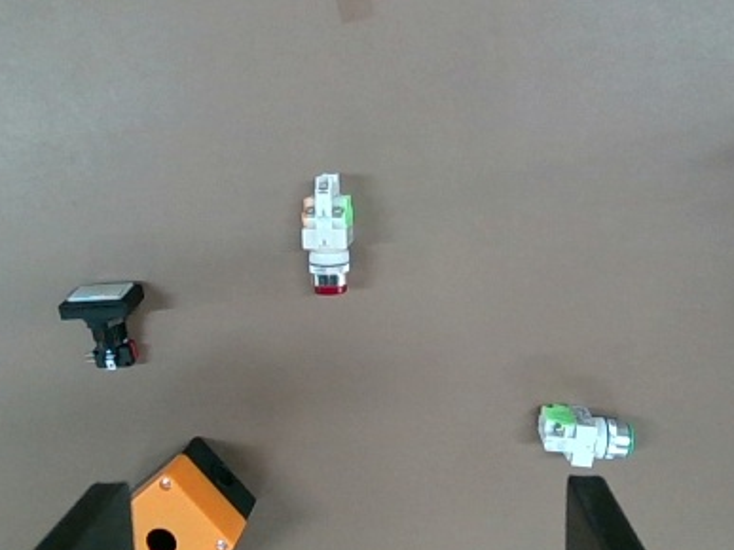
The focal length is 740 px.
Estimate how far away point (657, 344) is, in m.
0.531
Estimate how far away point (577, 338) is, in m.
0.534
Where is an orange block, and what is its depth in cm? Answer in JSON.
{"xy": [186, 522], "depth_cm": 50.2}
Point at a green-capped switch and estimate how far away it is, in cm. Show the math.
Position in the image: (585, 433)
Opposite edges: (539, 436), (634, 436)
Size in pixels = 634 − 539 = 95 px
Real size ≈ 6.8 cm
Depth = focal length × real size ÷ size in pixels = 740 × 6.8 ÷ 95 = 53.0 cm
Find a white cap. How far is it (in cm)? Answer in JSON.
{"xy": [103, 319], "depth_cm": 51.6}
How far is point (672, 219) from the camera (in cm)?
51.7
